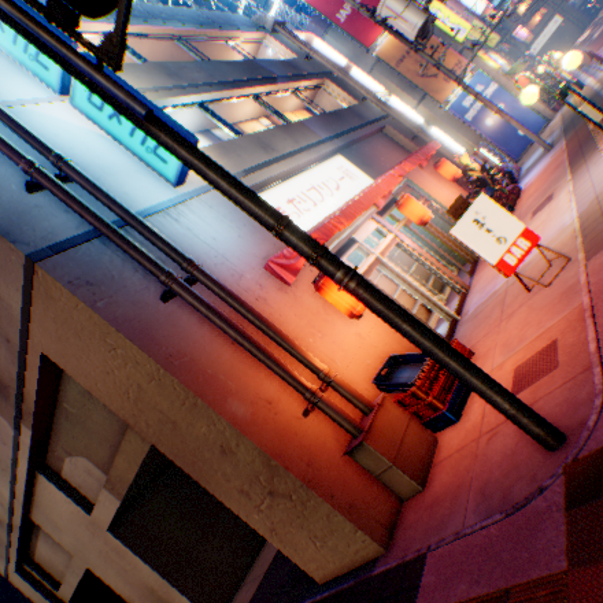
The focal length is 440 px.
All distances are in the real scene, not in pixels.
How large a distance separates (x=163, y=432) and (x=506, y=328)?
556 cm

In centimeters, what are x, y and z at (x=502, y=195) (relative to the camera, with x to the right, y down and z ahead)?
(717, -371, 1666)

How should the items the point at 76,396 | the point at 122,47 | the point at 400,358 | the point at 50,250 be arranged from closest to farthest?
the point at 122,47
the point at 50,250
the point at 400,358
the point at 76,396

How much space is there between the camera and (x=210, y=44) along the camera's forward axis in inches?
624

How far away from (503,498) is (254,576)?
24.8 feet

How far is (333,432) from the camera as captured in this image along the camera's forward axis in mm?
5953

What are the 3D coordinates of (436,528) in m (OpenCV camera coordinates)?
(1.43, 2.43, 4.51)

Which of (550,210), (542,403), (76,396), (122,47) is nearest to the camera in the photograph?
(122,47)

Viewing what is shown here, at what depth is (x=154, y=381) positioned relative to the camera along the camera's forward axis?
555cm

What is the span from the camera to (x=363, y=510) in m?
5.30

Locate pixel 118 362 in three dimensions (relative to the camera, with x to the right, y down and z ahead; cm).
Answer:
(-246, 83, 570)

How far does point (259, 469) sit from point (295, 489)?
52 centimetres

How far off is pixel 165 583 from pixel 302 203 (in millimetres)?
9350

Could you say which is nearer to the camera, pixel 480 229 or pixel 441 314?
pixel 480 229

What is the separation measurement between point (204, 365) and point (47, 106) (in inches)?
231

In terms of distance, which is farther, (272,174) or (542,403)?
(272,174)

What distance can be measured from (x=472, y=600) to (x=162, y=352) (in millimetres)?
4191

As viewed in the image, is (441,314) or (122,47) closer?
(122,47)

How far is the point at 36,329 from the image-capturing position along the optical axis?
6222 millimetres

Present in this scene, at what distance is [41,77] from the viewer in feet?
27.5

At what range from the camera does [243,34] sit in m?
17.2

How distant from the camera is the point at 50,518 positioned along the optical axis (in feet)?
34.8

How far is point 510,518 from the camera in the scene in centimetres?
366
